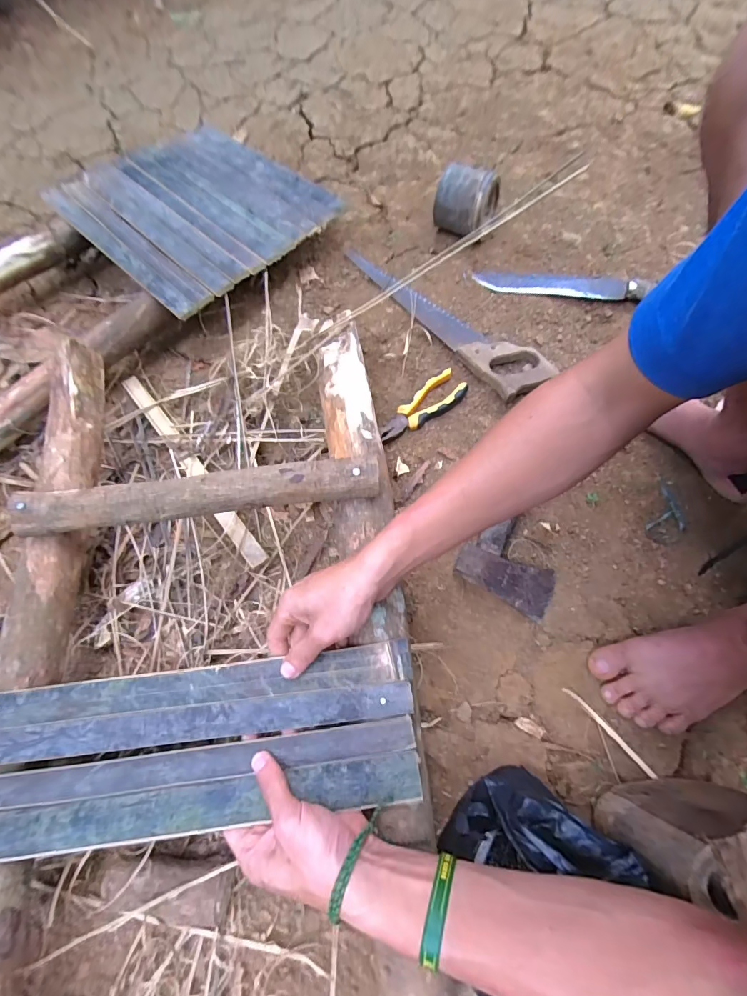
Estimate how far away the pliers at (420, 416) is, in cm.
61.2
